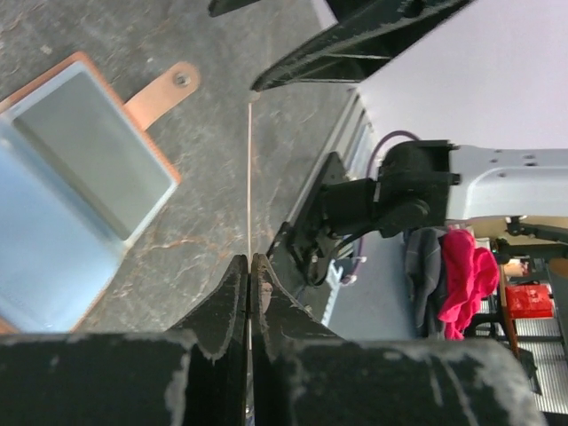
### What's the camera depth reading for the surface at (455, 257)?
Around 0.738 m

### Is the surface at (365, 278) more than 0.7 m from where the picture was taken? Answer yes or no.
No

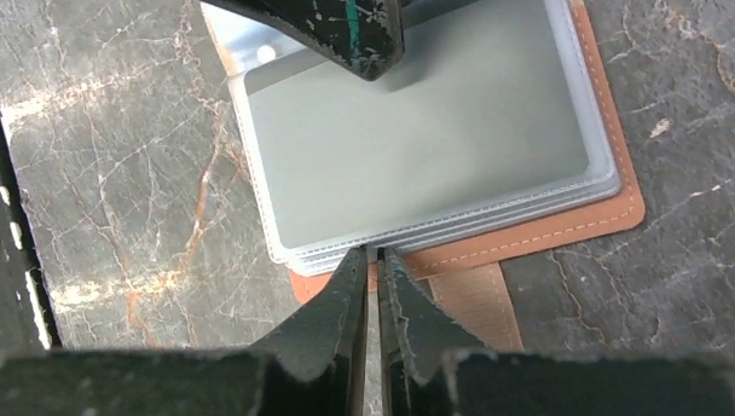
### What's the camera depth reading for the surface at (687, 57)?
Around 0.128 m

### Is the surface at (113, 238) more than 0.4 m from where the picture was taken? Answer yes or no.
No

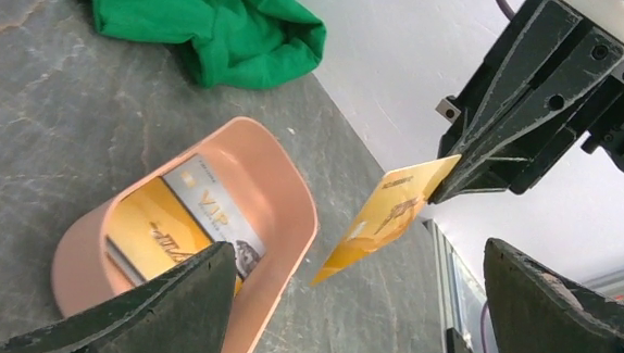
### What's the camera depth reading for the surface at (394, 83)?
Around 0.642 m

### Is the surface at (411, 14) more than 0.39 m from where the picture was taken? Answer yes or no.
Yes

